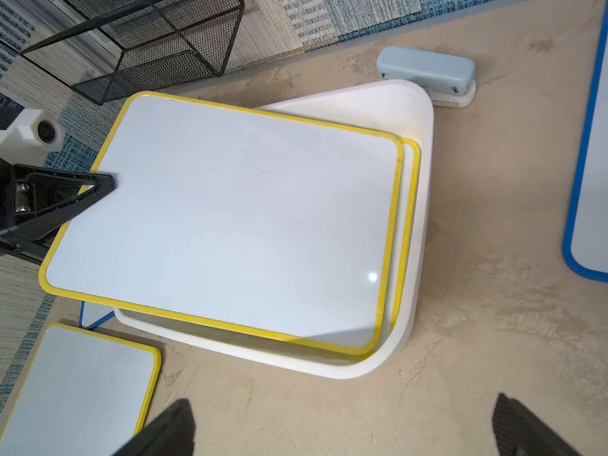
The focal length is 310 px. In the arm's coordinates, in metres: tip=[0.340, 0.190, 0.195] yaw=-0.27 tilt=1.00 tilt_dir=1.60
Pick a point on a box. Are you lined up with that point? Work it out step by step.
Box: at (416, 239)
Spot straight below the gripper: (444, 417)
Error right in the picture ~ 0.006 m (measured in the arm's xy plane; from this camera angle, the point appears left of the landing spot)
Error up in the picture ~ 0.110 m
Picture right, in the arm's axes = (cos(yaw), sin(yaw)) = (cos(-0.27), sin(-0.27)) = (0.964, -0.267)
Picture up, in the arm's axes = (-sin(yaw), cos(yaw)) = (0.267, 0.964)
Move = error right * picture right + error up * picture up = 0.006 * (0.964, -0.267) + 0.110 * (0.267, 0.964) = (0.035, 0.104) m
Goal = tip + move = (0.340, 0.190) + (0.035, 0.104) = (0.375, 0.294) m
Length of the move = sqrt(0.035**2 + 0.104**2) = 0.110 m
Lined up (within 0.02 m)? 0.110 >= 0.02, so no
